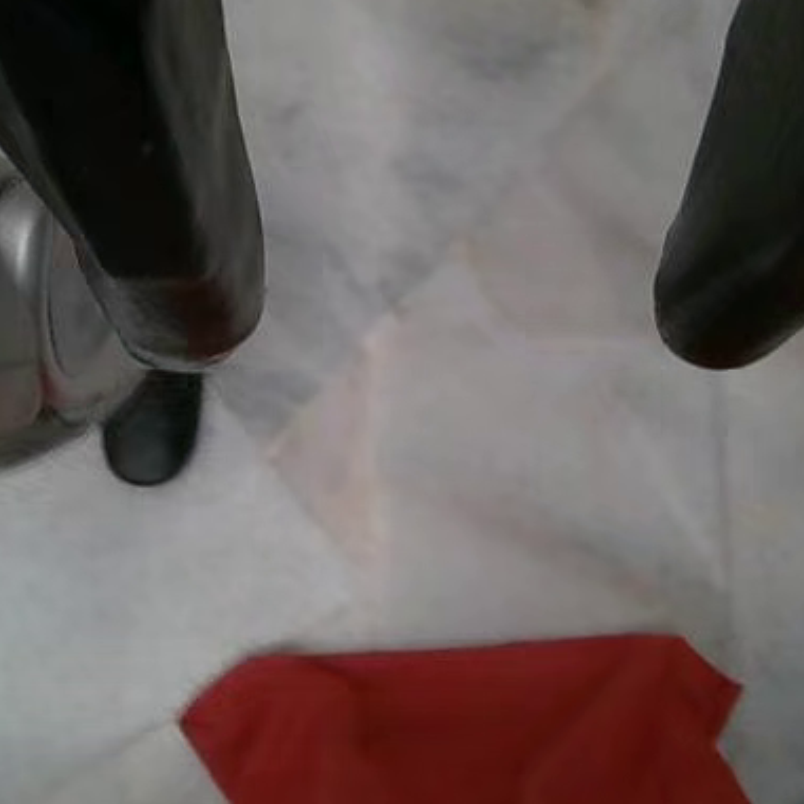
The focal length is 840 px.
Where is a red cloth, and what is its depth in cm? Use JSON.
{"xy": [547, 741], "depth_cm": 50.6}
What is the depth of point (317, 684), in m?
0.541
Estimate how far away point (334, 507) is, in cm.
60.5
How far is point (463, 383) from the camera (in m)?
0.626
